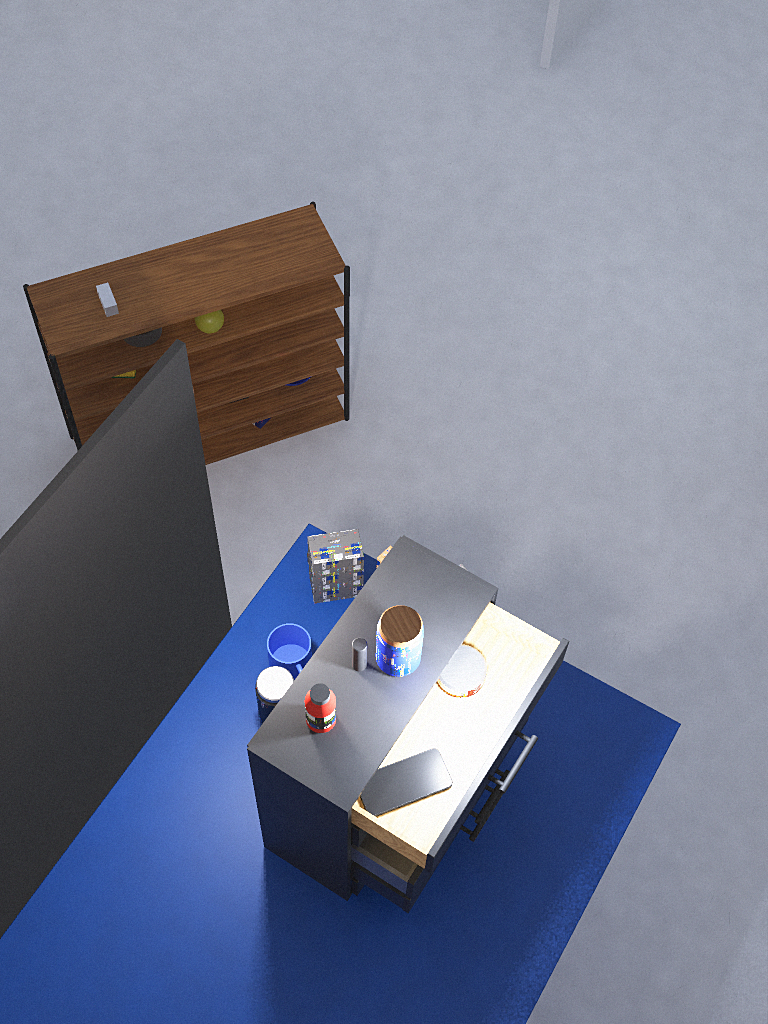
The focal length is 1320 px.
The phone has a depth from the camera of 210 centimetres.
The box at (x=335, y=565) is approximately 11 centimetres in width.
The distance between the lens and the can at (x=464, y=673) is 218 centimetres.
The true width of the phone is 7 centimetres.
